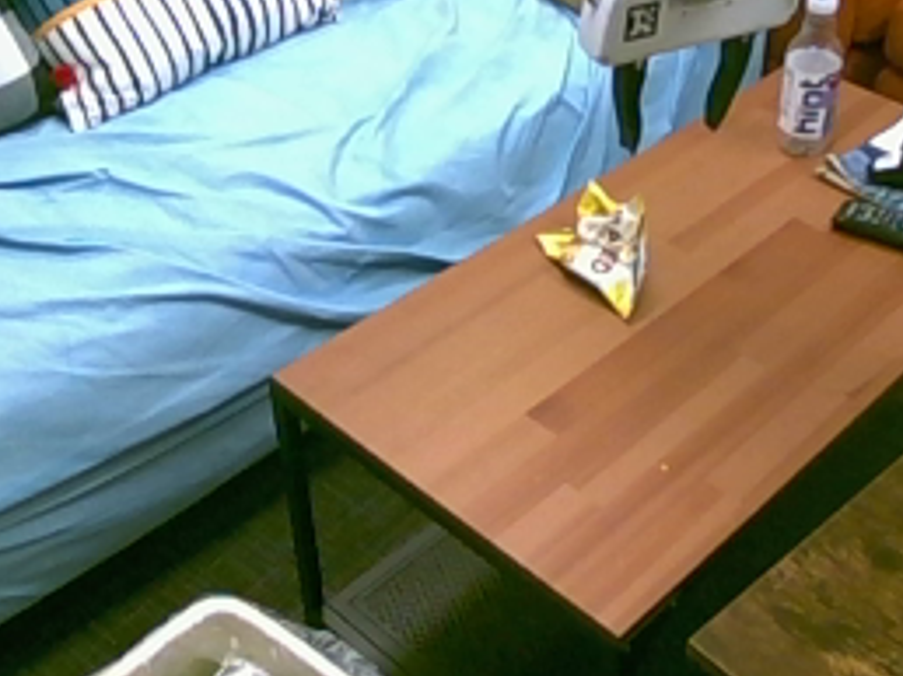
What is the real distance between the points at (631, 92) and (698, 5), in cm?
8.8
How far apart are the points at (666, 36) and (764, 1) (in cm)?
9.9
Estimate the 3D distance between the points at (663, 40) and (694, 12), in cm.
3.4
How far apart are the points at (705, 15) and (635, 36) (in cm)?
6.8
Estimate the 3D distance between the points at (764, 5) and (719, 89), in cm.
8.6
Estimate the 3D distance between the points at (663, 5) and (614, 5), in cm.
5.1
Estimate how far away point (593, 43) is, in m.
1.080
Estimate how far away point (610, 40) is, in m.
1.074
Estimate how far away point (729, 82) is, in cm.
118.7
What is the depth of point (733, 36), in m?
1.158
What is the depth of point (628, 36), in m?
1.083
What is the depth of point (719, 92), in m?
1.194
